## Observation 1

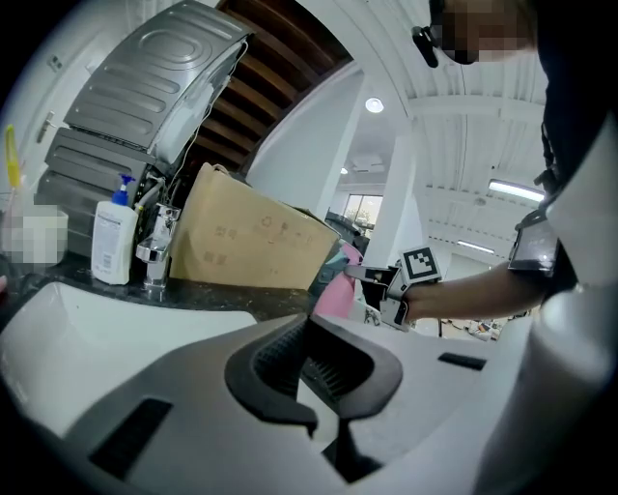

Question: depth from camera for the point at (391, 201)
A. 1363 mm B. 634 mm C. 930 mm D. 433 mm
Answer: A. 1363 mm

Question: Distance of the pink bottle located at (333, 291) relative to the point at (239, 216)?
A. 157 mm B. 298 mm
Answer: B. 298 mm

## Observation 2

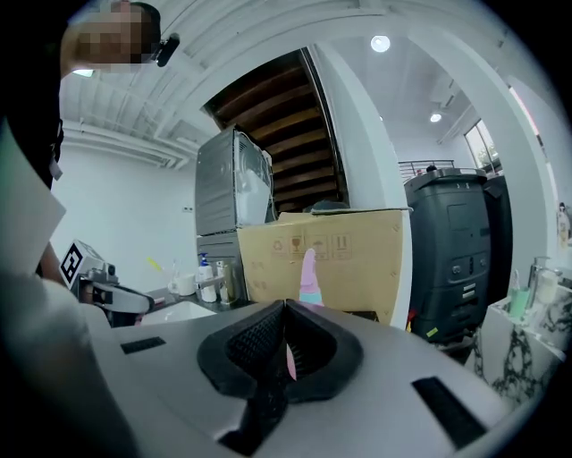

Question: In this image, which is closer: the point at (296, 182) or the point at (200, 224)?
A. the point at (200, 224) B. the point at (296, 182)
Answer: A. the point at (200, 224)

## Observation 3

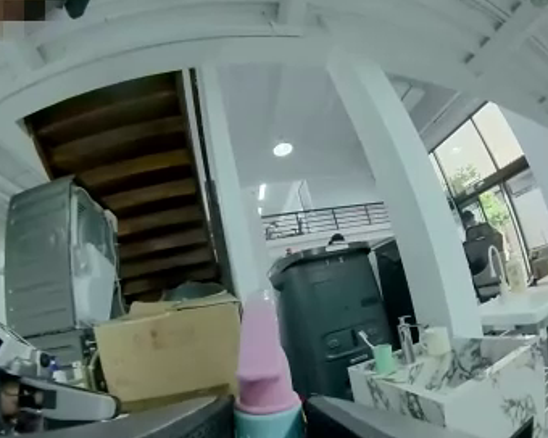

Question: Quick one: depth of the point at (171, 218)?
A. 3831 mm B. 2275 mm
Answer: B. 2275 mm

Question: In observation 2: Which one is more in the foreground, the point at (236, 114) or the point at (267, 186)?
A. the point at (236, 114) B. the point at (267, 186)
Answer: B. the point at (267, 186)

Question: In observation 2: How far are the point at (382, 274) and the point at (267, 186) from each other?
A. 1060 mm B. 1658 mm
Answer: A. 1060 mm

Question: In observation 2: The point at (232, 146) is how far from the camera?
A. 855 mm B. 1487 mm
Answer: A. 855 mm

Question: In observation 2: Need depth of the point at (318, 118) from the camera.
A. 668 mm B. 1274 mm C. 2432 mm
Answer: B. 1274 mm

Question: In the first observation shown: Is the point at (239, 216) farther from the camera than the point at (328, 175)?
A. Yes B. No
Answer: B. No

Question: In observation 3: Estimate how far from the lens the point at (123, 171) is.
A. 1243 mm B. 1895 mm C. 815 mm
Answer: B. 1895 mm

